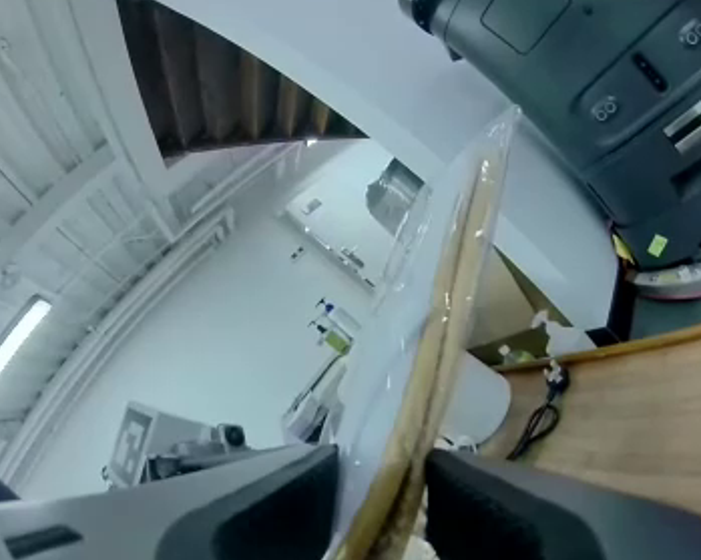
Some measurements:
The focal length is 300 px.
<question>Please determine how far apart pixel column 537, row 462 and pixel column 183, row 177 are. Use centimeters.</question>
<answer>Looks like 285 centimeters.</answer>
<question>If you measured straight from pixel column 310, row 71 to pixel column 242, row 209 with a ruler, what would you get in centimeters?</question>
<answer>I'd say 320 centimeters.</answer>
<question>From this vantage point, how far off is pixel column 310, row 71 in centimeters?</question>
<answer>72 centimeters or so.</answer>
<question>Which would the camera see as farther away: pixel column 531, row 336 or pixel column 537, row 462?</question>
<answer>pixel column 531, row 336</answer>
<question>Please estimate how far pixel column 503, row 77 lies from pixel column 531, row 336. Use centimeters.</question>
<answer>Looks like 66 centimeters.</answer>
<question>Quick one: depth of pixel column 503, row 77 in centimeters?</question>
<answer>It's about 58 centimeters away.</answer>
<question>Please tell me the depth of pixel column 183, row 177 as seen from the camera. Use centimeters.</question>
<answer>The depth is 238 centimeters.</answer>
